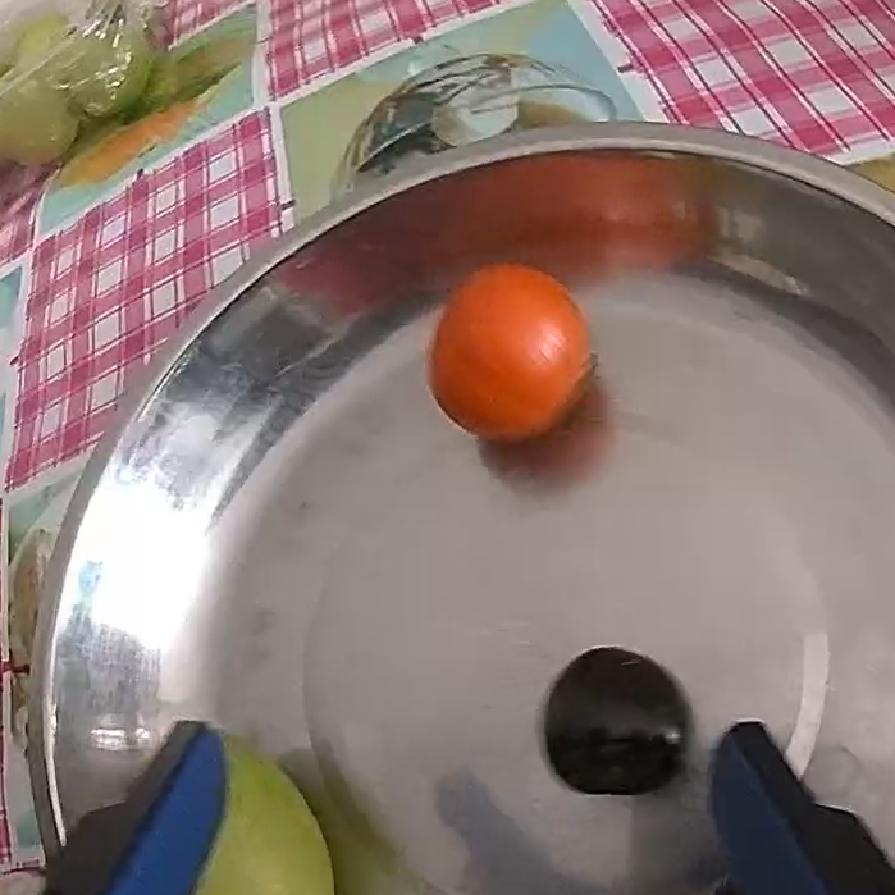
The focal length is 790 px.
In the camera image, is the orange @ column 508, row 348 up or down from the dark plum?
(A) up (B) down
A
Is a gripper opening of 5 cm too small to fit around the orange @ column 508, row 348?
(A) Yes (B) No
B
